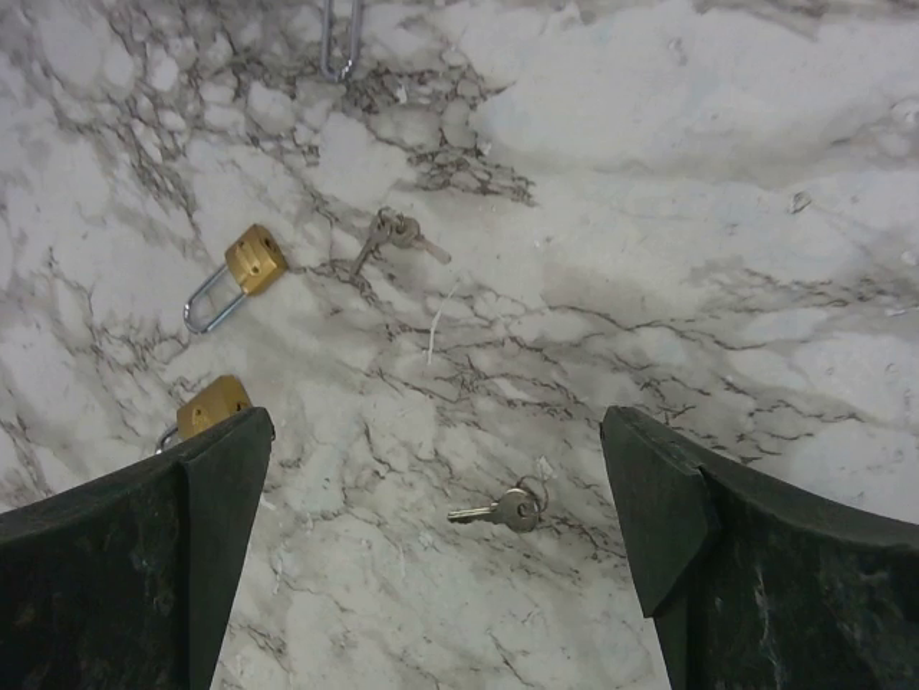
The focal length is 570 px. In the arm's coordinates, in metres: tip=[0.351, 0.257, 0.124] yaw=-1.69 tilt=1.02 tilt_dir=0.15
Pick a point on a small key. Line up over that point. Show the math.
Small key: at (514, 511)
Spot straight below the gripper: (540, 408)
Offset right in the image ≈ -0.013 m
Offset up in the image ≈ -0.045 m
Image right, in the arm's axes = (cos(yaw), sin(yaw)) = (cos(-1.69), sin(-1.69)) = (-0.119, -0.993)
Image up, in the arm's axes = (-sin(yaw), cos(yaw)) = (0.993, -0.119)
Move = offset right × image right + offset up × image up = -0.013 × (-0.119, -0.993) + (-0.045) × (0.993, -0.119) = (-0.043, 0.018) m
Target = tip + move = (0.351, 0.257) + (-0.043, 0.018) = (0.308, 0.275) m
Distance to move = √((-0.043)² + 0.018²) = 0.047 m
Lined up already (within 0.02 m)? 0.047 ≥ 0.02, so no
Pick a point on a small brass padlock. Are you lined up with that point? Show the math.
Small brass padlock: at (253, 258)
Spot straight below the gripper: (540, 408)
Offset right in the image ≈ -0.149 m
Offset up in the image ≈ 0.079 m
Image right, in the arm's axes = (cos(yaw), sin(yaw)) = (cos(-1.69), sin(-1.69)) = (-0.119, -0.993)
Image up, in the arm's axes = (-sin(yaw), cos(yaw)) = (0.993, -0.119)
Move = offset right × image right + offset up × image up = -0.149 × (-0.119, -0.993) + 0.079 × (0.993, -0.119) = (0.096, 0.139) m
Target = tip + move = (0.351, 0.257) + (0.096, 0.139) = (0.447, 0.396) m
Distance to move = √(0.096² + 0.139²) = 0.169 m
Lined up (within 0.02 m)? 0.169 ≥ 0.02, so no
